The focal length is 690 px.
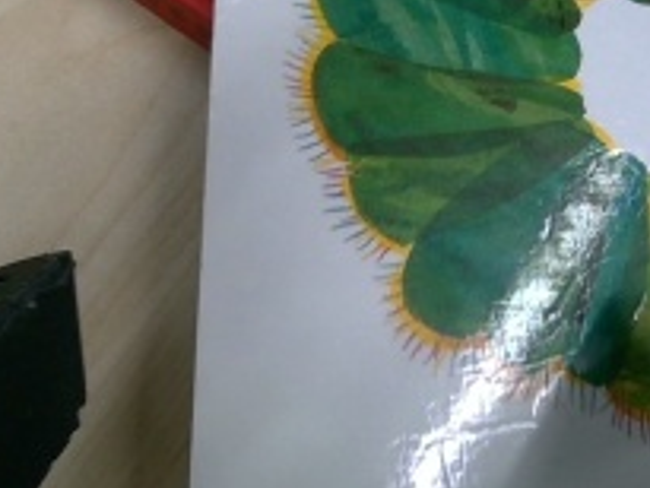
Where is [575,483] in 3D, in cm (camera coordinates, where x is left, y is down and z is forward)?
(-3.1, 3.0, 8.5)

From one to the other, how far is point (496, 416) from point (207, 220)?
44mm

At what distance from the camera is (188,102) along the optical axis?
0.130m

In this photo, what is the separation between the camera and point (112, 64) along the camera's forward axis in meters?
0.129

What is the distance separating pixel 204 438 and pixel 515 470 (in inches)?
1.49

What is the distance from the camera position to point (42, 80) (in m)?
0.126

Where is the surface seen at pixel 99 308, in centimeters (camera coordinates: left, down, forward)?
(3.9, 1.1, 11.8)

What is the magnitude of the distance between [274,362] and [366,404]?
0.012 m

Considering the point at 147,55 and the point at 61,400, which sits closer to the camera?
the point at 61,400

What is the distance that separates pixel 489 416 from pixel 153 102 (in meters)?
0.083

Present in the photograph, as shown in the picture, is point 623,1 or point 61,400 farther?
point 623,1

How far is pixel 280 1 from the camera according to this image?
0.367ft

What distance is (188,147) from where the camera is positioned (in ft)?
0.420

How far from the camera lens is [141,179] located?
12.5 centimetres

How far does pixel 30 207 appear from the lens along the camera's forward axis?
12.0 centimetres

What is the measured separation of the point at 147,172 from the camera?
12.5cm

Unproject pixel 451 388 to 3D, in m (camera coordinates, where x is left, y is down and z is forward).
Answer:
(-0.016, 0.018, 0.085)

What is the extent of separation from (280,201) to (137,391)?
0.048m

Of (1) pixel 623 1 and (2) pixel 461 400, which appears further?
(1) pixel 623 1

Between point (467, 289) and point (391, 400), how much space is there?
18 millimetres

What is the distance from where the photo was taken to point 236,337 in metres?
0.084
